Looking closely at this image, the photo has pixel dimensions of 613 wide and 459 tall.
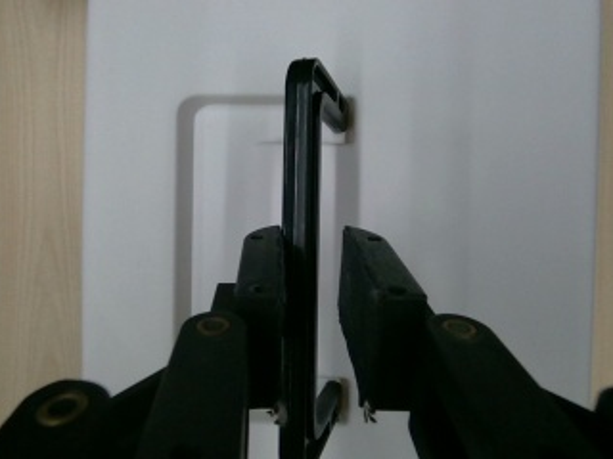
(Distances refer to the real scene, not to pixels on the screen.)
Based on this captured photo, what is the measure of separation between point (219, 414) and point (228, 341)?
0.051 ft

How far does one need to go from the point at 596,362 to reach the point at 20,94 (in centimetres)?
43.9

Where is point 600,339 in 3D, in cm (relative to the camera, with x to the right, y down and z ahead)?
(20.1, 7.6, 30.4)

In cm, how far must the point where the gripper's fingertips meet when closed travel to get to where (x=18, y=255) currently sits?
25.5

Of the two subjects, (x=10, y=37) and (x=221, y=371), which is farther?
(x=10, y=37)

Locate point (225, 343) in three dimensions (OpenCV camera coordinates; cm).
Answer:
(-1.3, 1.8, 6.6)

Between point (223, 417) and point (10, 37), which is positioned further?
point (10, 37)

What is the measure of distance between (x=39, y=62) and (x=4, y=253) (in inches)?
5.32

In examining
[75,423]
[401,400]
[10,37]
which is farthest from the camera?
[10,37]

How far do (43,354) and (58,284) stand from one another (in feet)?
0.17

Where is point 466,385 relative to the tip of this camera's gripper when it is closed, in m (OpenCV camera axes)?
(0.023, 0.015, -0.054)

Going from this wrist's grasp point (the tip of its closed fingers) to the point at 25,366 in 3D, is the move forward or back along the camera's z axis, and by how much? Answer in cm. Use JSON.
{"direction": "forward", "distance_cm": 16.1}

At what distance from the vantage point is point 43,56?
0.886 ft

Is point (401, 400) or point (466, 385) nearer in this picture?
point (466, 385)

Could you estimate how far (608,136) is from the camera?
29.8 centimetres

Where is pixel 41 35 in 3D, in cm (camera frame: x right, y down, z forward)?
(-18.3, -13.4, 27.0)

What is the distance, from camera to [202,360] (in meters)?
0.06

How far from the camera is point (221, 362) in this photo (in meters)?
0.06

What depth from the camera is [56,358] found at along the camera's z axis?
27.5 centimetres

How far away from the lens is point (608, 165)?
299mm

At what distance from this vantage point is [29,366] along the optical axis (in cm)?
27.4

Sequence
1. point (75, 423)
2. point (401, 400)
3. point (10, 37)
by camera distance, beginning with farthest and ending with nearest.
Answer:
point (10, 37) → point (401, 400) → point (75, 423)

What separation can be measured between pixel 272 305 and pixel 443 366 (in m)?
0.03

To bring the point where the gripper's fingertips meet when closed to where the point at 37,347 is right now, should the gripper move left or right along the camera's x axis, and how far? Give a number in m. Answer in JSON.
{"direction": "left", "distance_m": 0.187}

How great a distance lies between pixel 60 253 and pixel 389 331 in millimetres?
270

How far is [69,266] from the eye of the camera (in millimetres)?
275

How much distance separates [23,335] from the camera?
0.27 metres
